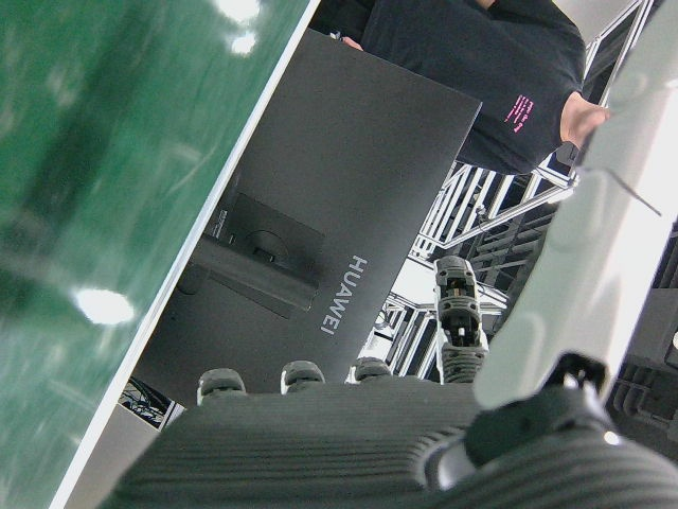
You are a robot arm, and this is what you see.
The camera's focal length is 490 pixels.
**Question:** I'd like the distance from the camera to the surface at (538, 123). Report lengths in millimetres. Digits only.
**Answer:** 1474

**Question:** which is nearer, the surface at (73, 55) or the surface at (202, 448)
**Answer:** surface at (202, 448)

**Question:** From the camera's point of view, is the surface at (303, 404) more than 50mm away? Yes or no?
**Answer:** Yes

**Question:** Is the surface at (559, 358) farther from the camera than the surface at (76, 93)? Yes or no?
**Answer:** No

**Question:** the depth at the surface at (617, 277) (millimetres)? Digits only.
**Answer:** 70

